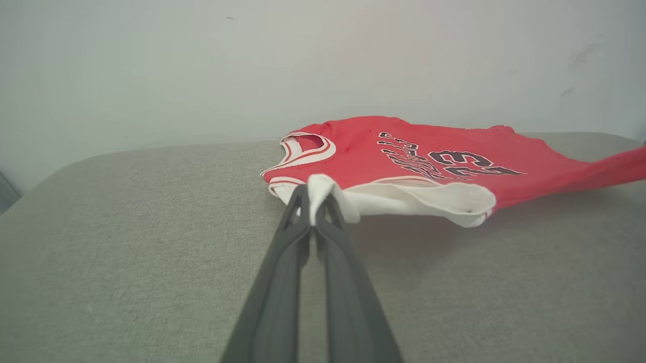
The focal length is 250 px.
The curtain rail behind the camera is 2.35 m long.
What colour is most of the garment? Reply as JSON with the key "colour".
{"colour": "red"}
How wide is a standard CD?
12 cm across
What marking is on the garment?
It has dark lettering and large numerals with pale outlines.
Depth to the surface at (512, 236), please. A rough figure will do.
24 centimeters
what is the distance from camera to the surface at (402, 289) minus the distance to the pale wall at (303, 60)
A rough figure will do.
-31 centimeters
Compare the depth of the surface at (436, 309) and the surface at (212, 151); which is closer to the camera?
the surface at (436, 309)
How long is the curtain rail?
The curtain rail is 2.35 m long.
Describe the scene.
A red sports jersey with white trim lies on a grey surface in front of a pale wall. Two dark gripper fingers reach in from the bottom and meet at the jersey's white edge.
